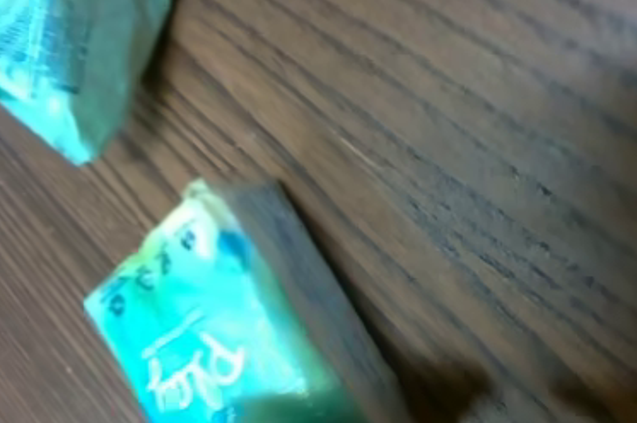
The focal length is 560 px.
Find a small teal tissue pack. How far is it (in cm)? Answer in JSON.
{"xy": [263, 386], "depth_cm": 10.3}
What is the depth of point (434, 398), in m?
0.122
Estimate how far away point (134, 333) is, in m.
0.118
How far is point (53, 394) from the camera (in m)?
0.184
